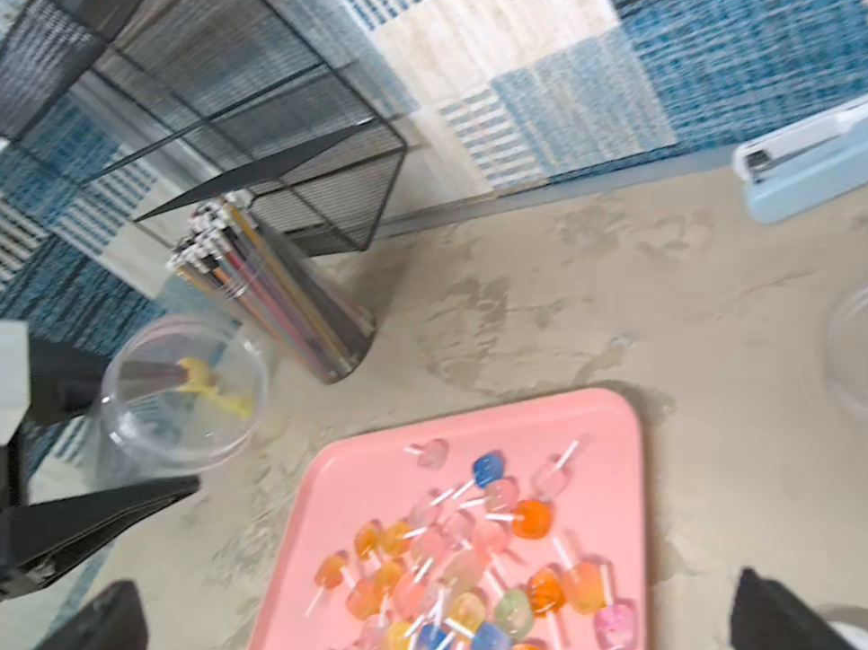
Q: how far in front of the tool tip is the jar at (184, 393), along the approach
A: Roughly 14.7 centimeters.
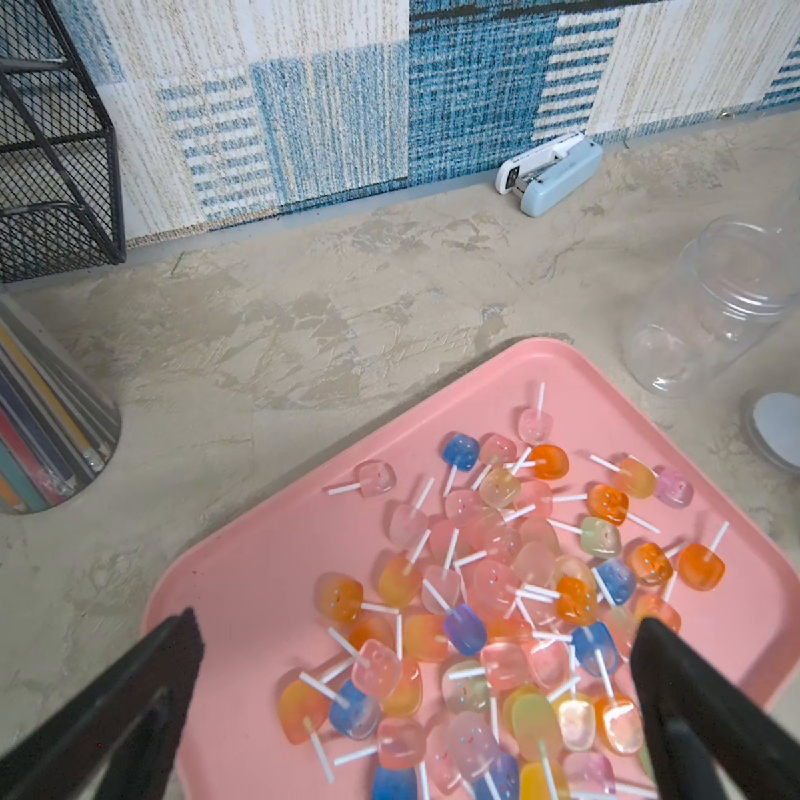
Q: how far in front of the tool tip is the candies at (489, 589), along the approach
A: Roughly 10.6 centimeters.
